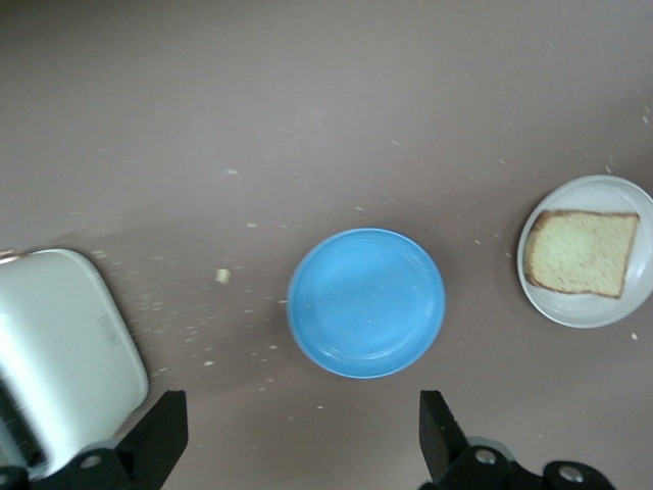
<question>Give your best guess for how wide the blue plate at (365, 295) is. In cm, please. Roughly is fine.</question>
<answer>20 cm</answer>
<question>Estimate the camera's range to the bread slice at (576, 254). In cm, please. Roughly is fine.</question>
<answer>51 cm</answer>
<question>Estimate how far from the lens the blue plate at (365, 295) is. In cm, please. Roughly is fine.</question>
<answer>52 cm</answer>
